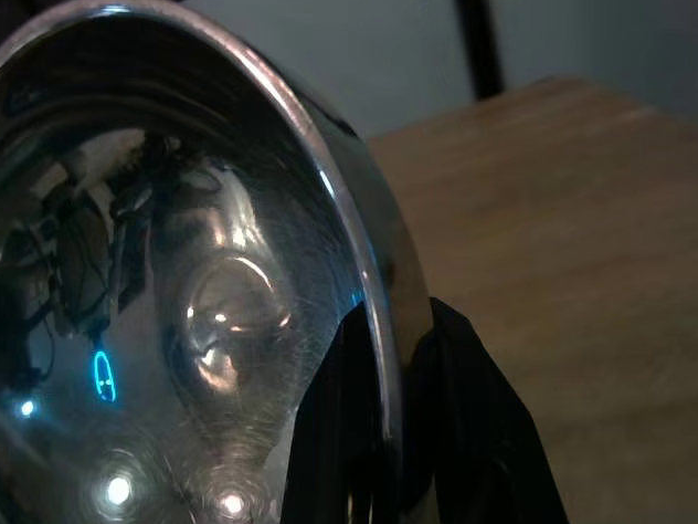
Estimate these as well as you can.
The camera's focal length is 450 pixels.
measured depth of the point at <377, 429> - 2.6 in
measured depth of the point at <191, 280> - 5.6 in
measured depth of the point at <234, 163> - 4.9 in
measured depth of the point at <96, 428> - 5.9 in
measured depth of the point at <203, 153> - 5.0 in
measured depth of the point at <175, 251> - 5.6 in
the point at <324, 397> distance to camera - 2.7 in
